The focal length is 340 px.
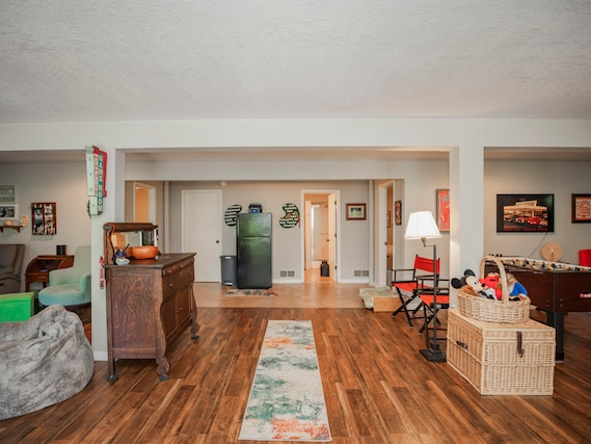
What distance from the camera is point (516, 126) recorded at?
3.38m

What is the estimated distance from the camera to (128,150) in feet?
11.2

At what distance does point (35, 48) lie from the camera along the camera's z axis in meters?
1.92

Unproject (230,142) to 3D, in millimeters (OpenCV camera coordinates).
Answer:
(-654, -785, 3323)

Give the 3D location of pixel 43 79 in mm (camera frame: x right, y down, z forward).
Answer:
(-1803, -1015, 2350)

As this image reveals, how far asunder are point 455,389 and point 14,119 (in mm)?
4624

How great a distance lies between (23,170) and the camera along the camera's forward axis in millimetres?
5517

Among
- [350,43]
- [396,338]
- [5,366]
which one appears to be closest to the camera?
[350,43]

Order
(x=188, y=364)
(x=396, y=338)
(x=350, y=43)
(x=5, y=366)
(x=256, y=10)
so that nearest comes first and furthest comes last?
(x=256, y=10), (x=350, y=43), (x=5, y=366), (x=188, y=364), (x=396, y=338)

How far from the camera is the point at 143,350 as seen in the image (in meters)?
2.81

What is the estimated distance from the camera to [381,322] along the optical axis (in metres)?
4.36

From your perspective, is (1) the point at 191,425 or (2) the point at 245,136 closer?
(1) the point at 191,425

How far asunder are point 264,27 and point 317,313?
3.86 m

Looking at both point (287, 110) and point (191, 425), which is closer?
point (191, 425)

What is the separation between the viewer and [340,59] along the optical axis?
2093mm

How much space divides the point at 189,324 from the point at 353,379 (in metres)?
1.83

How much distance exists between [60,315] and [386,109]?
11.0ft

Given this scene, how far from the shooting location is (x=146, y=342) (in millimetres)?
2806

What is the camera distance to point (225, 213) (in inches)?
278

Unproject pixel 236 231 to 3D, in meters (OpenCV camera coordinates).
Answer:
(-1.22, 0.19, 6.85)

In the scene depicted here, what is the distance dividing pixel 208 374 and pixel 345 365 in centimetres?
121

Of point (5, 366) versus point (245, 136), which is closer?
point (5, 366)

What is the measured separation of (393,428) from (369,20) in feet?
7.73
